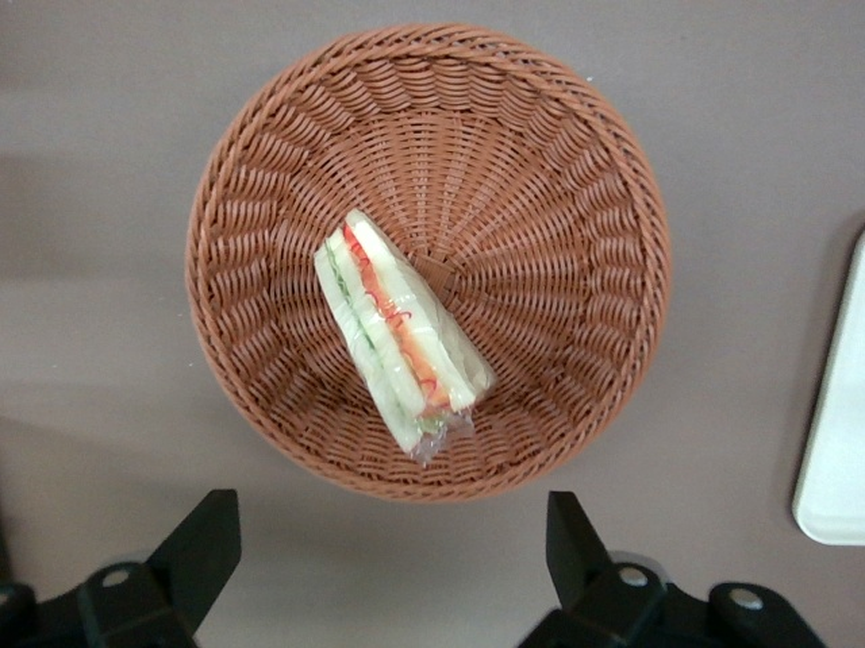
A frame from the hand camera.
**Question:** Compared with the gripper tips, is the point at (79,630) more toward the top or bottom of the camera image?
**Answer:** bottom

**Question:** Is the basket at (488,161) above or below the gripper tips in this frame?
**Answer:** above

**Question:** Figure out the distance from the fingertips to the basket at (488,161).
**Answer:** 0.238 m

